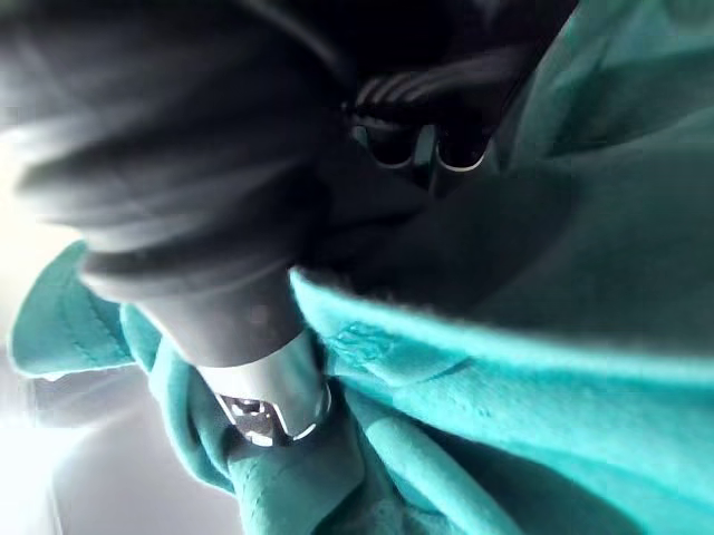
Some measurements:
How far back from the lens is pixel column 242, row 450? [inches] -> 3.0 inches
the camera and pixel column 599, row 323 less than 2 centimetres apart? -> no
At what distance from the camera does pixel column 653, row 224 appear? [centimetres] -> 5.1 centimetres
